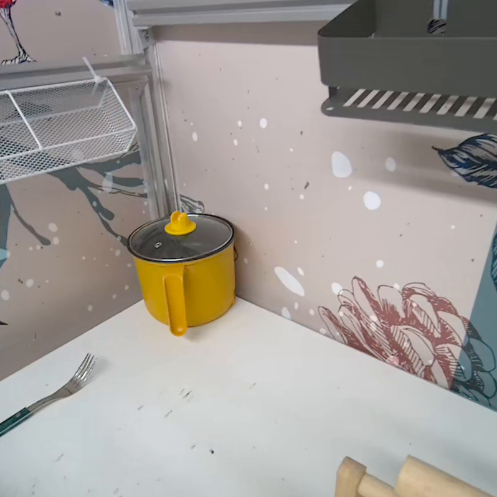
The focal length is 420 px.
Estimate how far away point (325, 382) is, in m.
0.576
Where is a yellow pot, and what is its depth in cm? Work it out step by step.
Position in the image: (181, 251)
Edges: (141, 285), (234, 257)
Span in pixels = sqrt((234 - 141)**2 + (285 - 257)**2) = 97 px
Physical span ~ 15.0 cm
Depth = focal length * physical span / span in pixels = 420 * 15.0 / 97 = 64.9 cm
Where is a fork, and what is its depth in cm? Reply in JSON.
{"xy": [77, 381], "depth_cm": 58.6}
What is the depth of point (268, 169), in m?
0.639
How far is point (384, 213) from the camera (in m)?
0.553
